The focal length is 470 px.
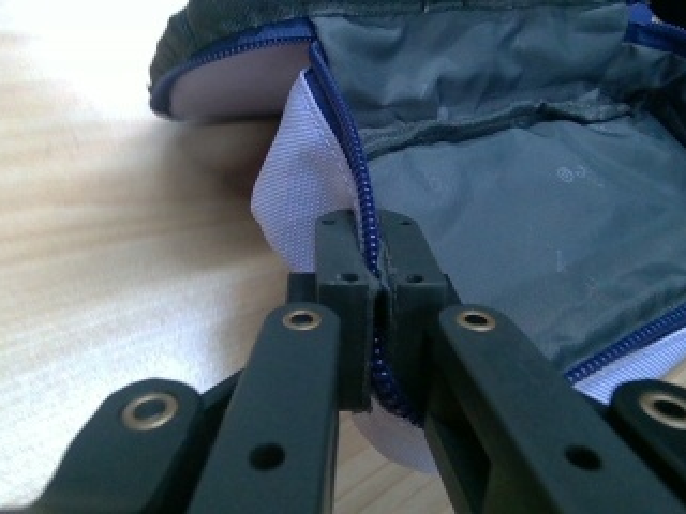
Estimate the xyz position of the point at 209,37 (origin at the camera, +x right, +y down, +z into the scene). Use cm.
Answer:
(-4.1, -6.8, 14.2)

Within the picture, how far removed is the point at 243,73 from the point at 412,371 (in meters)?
0.13

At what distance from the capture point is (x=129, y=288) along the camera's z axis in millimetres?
163

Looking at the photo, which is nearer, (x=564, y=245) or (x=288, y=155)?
(x=288, y=155)

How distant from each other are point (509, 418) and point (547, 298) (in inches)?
4.77

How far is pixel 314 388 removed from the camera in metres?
0.06

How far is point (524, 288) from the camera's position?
0.17 m

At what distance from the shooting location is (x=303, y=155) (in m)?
0.12

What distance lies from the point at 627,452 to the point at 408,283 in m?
0.04

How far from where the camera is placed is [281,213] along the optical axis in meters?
0.14

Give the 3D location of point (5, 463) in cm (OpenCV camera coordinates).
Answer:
(-9.4, 5.8, 12.6)

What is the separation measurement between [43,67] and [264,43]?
124mm

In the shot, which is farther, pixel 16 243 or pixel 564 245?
pixel 564 245

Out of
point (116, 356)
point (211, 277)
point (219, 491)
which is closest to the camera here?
point (219, 491)

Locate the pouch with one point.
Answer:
[543,215]

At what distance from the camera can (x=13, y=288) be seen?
0.15 meters

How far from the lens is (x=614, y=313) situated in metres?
0.16

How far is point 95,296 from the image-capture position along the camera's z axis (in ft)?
0.52
